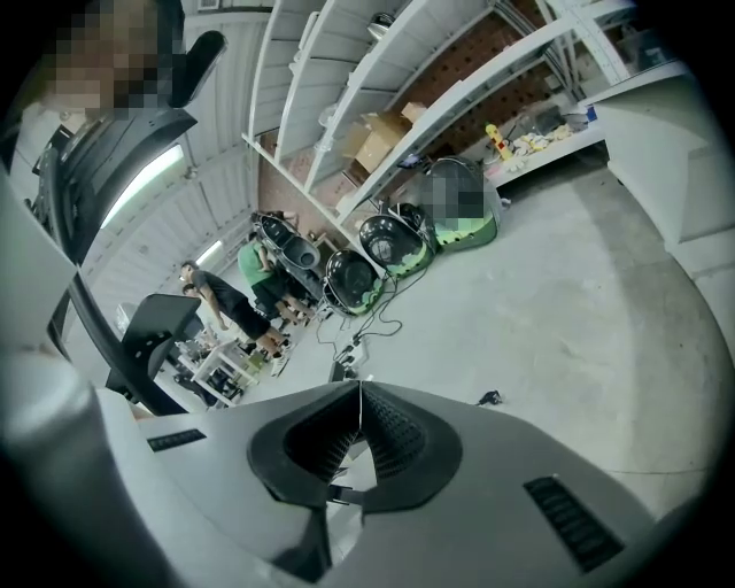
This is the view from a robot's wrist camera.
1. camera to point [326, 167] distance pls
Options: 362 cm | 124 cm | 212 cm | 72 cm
124 cm
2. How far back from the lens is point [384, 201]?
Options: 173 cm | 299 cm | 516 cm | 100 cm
100 cm
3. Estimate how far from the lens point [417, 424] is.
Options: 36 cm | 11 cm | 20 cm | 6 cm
6 cm
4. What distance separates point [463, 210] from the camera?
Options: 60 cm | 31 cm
60 cm
